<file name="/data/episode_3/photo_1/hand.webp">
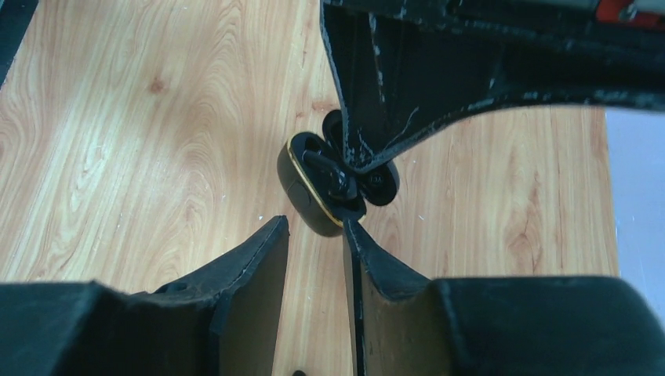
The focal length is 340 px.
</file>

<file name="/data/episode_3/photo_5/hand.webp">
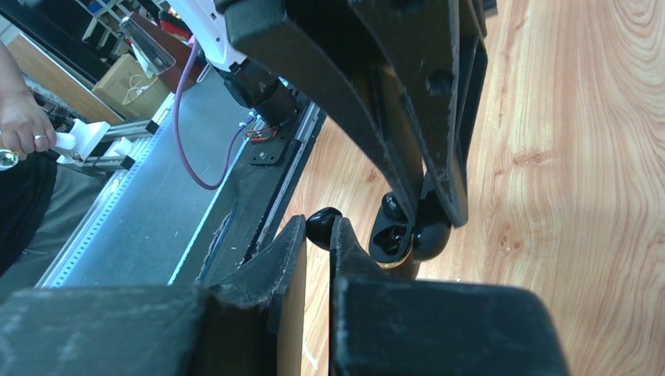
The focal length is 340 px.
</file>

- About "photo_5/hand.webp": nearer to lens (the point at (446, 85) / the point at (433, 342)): the point at (433, 342)
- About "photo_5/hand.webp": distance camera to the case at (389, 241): 163 millimetres
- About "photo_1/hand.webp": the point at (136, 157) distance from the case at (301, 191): 220 millimetres
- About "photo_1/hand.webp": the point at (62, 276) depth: 269 millimetres
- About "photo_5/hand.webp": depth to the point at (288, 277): 81 millimetres
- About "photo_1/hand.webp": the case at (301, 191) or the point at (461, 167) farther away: the point at (461, 167)
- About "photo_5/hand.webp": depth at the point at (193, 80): 900 millimetres
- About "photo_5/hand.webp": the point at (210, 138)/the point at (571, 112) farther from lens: the point at (210, 138)
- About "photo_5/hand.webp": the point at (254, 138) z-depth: 581 millimetres
